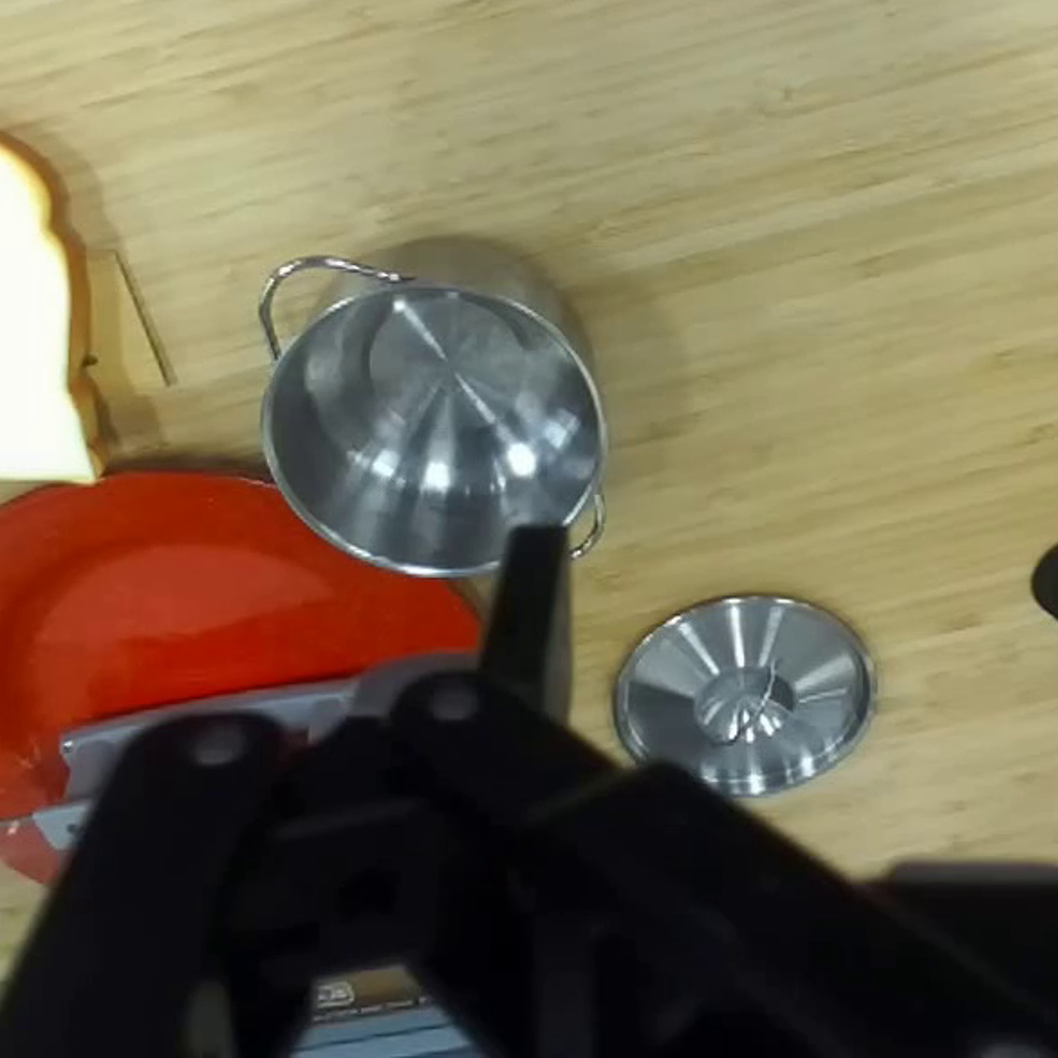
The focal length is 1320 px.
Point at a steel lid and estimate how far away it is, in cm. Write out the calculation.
Pixel: (744, 690)
Opposite edges: (616, 696), (872, 696)
Apparent span = 872 - 616 = 256 px
Actual span ≈ 12.0 cm
Distance = focal length × actual span / apparent span = 1320 × 12.0 / 256 = 61.9 cm
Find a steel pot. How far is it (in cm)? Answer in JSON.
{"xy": [432, 419], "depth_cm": 52.8}
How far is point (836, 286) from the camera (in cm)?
52.0
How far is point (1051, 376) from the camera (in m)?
0.54
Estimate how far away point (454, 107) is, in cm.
47.3
